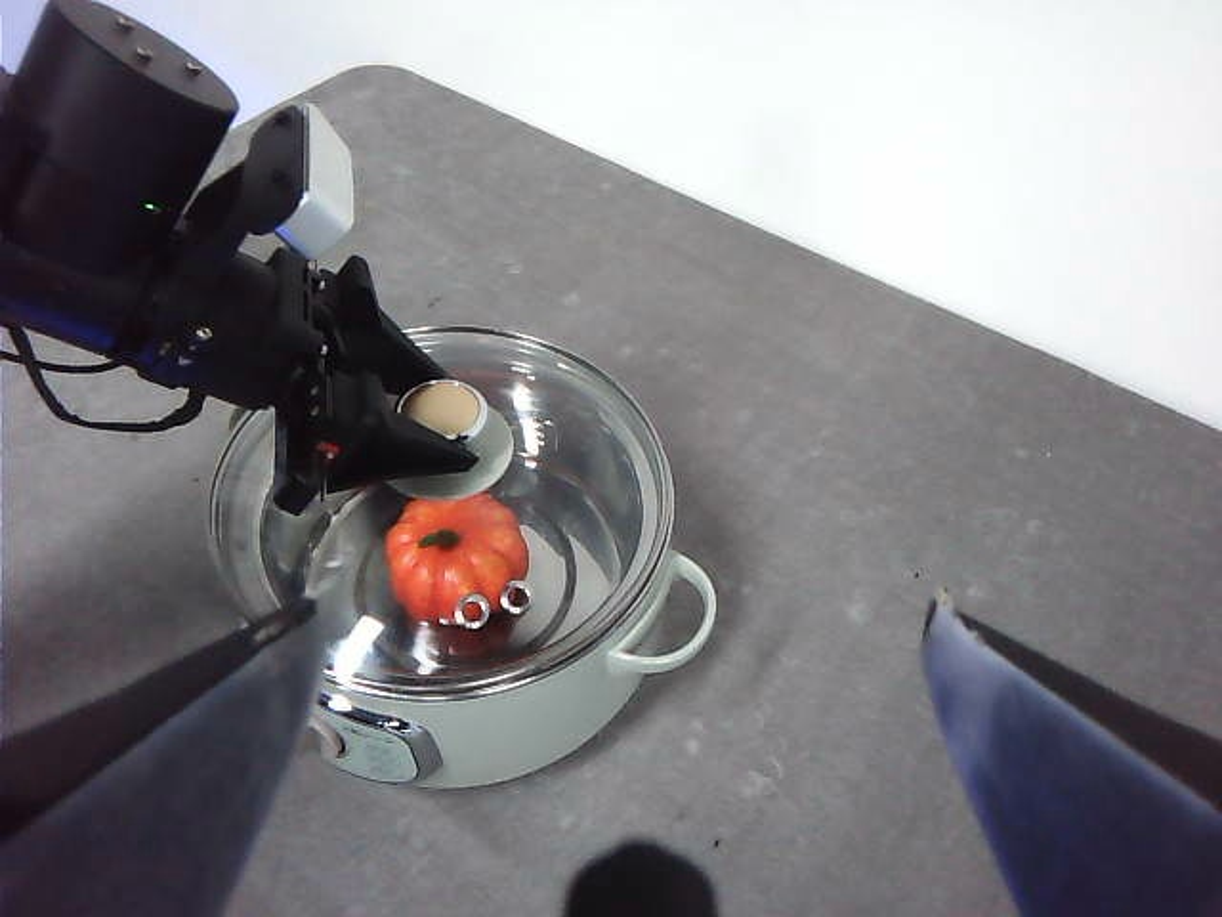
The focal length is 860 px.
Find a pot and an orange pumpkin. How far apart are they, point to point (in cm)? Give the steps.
Pot: pixel (554, 707), depth ≈ 43.1 cm
Orange pumpkin: pixel (455, 551), depth ≈ 47.7 cm
Offset across the image ≈ 9.4 cm
Depth offset = 47.7 − 43.1 = 4.6 cm
Straight-line distance = √(offset across the image² + depth offset²) = √(9.4² + 4.6²) = 10.5 cm
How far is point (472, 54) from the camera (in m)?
0.917
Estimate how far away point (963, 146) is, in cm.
69.0
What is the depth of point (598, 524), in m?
0.552
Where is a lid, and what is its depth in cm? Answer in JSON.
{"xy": [554, 449], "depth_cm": 55.2}
